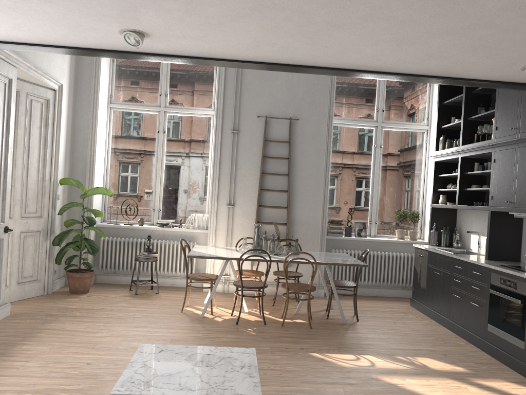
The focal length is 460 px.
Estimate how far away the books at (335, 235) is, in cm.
758.1
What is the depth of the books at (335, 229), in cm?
759.6
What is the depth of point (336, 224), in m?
7.582
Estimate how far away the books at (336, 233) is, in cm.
758.0
